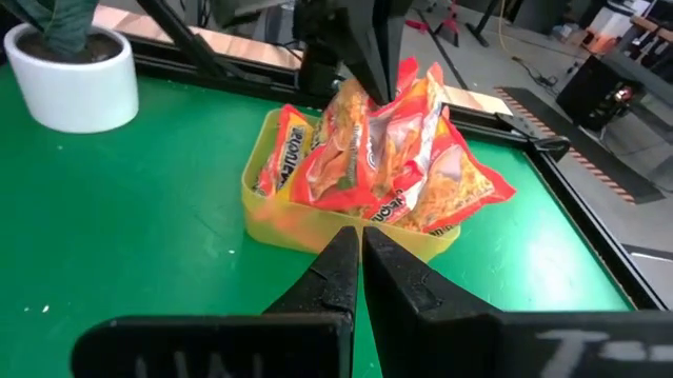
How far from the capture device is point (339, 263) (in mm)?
78

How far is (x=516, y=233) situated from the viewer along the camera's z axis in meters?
0.41

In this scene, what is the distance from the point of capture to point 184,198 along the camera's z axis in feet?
1.04

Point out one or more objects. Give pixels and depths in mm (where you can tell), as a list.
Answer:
- yellow-green tray (314, 226): 279 mm
- upright orange packets (404, 88)

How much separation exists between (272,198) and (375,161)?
83 mm

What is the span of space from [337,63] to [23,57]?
31.9cm

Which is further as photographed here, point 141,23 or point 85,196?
point 141,23

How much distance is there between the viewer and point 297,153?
313 millimetres

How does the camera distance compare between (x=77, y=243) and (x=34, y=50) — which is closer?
(x=77, y=243)

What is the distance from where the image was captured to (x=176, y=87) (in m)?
0.43

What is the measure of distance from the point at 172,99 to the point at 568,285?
50.4 cm

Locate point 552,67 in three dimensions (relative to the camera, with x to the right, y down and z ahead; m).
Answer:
(2.345, -1.317, 3.694)

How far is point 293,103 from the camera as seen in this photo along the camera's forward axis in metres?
0.47

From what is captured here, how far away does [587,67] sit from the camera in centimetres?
280.8

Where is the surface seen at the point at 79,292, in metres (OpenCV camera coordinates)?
(-0.180, 0.072, 0.237)

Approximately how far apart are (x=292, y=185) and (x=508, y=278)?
25.2 cm

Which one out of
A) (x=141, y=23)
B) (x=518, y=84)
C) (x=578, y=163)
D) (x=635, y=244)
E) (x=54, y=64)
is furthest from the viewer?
(x=518, y=84)

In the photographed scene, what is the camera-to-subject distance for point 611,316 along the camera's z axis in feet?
0.12
